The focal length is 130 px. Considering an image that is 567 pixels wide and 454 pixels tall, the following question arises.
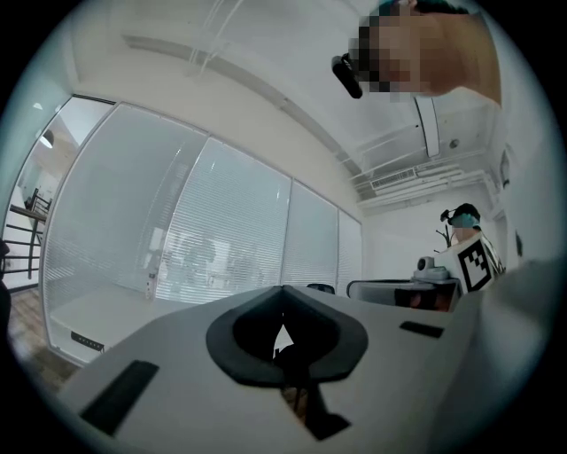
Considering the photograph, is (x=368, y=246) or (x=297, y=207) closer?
(x=297, y=207)

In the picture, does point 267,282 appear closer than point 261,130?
Yes

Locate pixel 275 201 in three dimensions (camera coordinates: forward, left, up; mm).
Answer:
(1536, 90, 273)

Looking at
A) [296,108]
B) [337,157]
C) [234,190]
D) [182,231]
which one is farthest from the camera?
[337,157]

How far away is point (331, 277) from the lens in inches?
78.34

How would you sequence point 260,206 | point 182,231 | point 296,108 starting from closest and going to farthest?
1. point 182,231
2. point 260,206
3. point 296,108

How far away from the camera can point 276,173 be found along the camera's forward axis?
161.1 cm

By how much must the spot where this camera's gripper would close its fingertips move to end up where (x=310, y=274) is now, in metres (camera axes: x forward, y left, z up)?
(1.586, -0.348, -0.603)

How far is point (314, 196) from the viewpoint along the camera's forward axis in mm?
2005

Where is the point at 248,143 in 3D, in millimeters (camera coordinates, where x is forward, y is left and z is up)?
(1394, 411, 960)

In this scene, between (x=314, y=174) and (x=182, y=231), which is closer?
(x=182, y=231)

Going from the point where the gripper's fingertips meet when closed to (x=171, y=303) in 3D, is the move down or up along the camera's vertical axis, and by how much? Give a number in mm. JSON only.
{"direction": "down", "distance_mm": 544}

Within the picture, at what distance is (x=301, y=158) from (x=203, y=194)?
1.56 m

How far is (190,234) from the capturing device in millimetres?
940

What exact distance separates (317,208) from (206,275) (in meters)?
1.69

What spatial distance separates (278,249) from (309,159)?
5.287 feet

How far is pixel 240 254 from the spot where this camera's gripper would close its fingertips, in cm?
117.0

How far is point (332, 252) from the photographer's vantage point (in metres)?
2.11

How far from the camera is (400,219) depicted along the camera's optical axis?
8.890 ft

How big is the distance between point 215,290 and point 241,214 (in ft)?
2.38

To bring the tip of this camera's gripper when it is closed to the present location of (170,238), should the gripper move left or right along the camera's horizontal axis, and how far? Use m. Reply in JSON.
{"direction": "left", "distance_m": 0.873}

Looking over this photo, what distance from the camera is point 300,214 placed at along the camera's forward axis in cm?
175.6

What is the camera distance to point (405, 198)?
251.9cm

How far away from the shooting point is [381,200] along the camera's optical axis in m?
2.90

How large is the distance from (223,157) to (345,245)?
241.9cm

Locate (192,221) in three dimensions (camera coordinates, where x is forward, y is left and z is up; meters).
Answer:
(0.967, 0.741, 0.032)

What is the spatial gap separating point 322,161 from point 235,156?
175.0 cm
